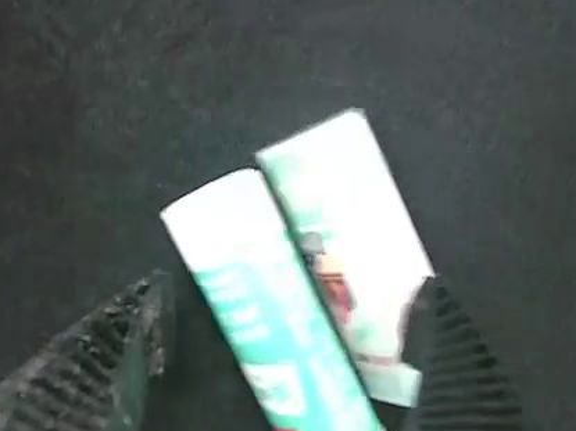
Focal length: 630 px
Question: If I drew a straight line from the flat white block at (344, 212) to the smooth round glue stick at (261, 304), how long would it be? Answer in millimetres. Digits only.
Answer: 28

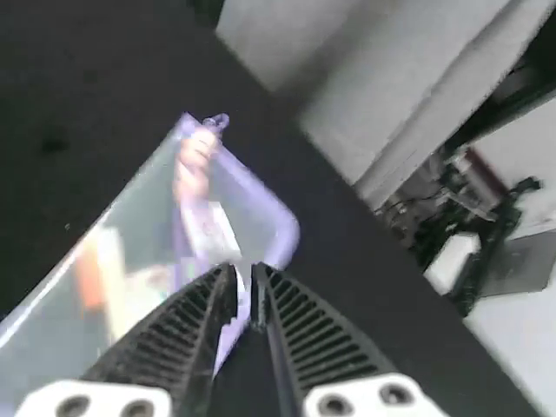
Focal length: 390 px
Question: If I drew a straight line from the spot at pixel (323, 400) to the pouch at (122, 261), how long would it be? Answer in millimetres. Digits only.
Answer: 242

